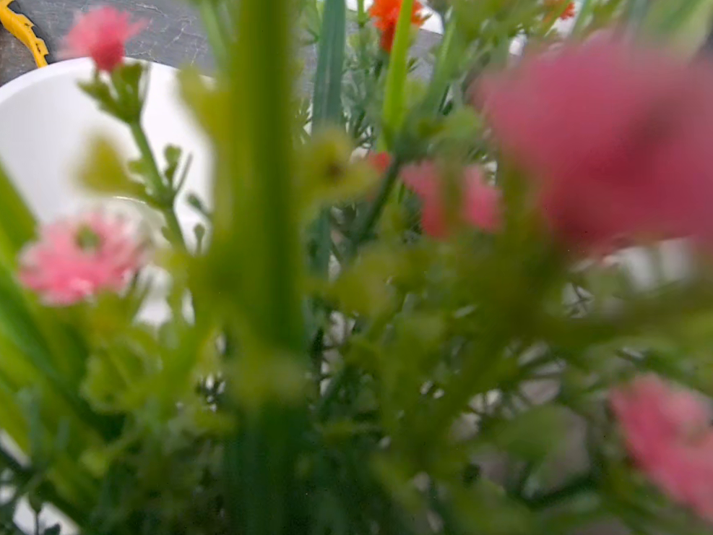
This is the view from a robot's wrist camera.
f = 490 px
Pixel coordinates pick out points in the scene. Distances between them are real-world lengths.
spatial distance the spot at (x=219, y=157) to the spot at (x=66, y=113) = 8.2 inches
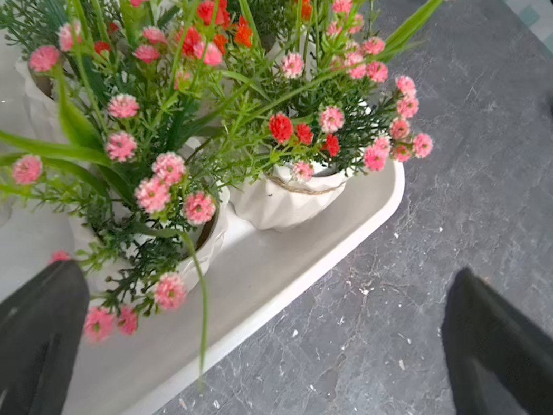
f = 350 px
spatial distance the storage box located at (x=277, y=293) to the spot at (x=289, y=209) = 2.3 inches
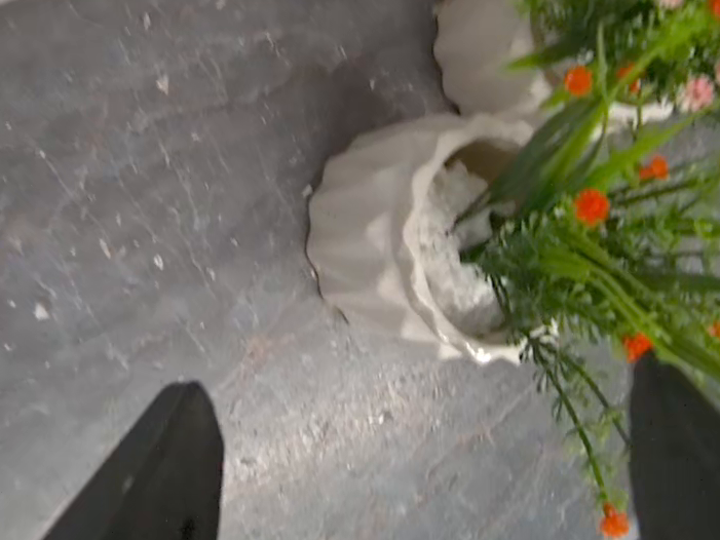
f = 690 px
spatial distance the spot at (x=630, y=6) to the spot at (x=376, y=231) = 4.6 inches
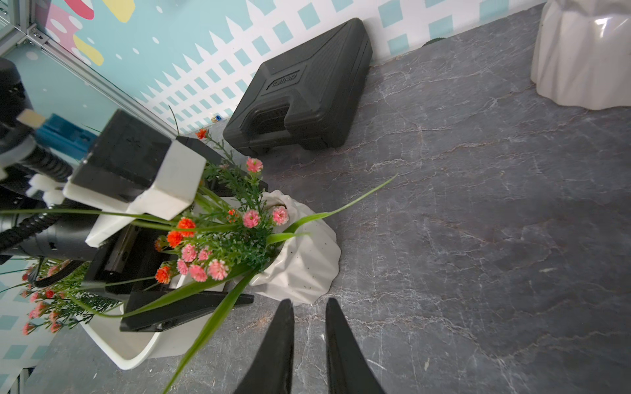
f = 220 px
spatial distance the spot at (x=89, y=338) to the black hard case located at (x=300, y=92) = 24.9 inches
